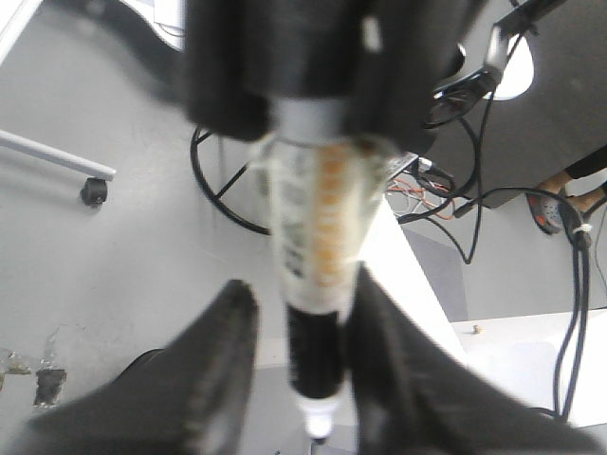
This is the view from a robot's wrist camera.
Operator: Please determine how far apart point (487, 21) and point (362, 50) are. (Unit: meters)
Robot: 0.344
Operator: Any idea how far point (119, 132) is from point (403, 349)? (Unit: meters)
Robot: 1.309
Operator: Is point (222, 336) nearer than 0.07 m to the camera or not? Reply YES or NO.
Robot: NO.
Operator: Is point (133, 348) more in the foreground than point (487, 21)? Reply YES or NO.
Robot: NO.
